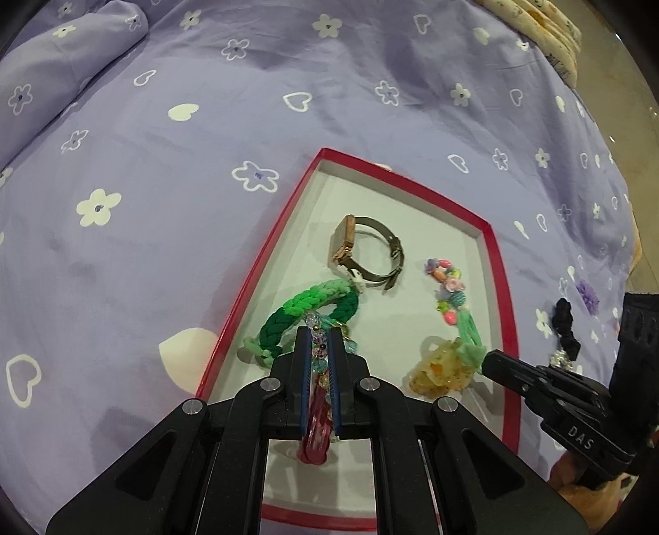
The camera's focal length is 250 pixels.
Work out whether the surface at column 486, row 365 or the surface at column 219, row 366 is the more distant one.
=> surface at column 486, row 365
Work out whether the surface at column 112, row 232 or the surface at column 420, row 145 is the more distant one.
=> surface at column 420, row 145
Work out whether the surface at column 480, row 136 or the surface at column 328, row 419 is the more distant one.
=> surface at column 480, row 136
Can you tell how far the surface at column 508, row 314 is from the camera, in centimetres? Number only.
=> 18
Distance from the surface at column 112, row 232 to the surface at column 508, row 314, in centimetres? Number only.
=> 33
